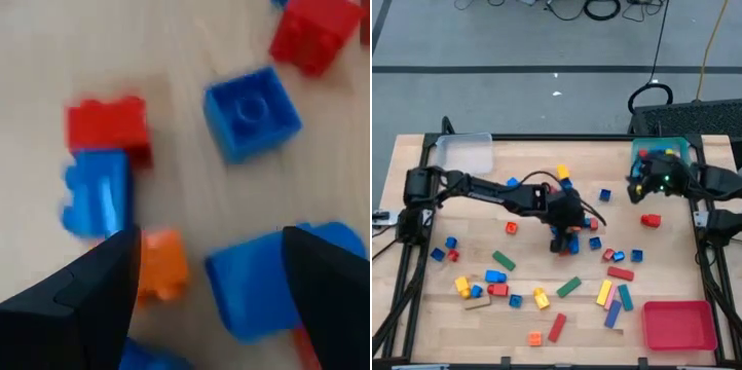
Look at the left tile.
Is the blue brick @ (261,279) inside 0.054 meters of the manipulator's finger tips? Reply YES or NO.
YES
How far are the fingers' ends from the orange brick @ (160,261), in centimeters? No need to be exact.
2
